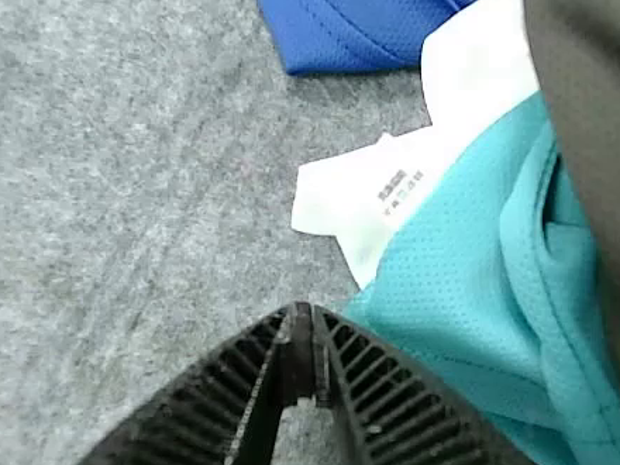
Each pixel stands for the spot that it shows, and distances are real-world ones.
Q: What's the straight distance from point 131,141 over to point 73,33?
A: About 1.3 inches.
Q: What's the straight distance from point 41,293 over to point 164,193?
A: About 1.4 inches.
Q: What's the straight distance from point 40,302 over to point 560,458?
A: About 4.6 inches.
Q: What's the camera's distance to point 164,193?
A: About 6.1 inches.
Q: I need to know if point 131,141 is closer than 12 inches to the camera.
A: Yes.
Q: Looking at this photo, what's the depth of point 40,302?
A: About 5.9 inches.
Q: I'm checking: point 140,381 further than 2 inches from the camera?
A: Yes.
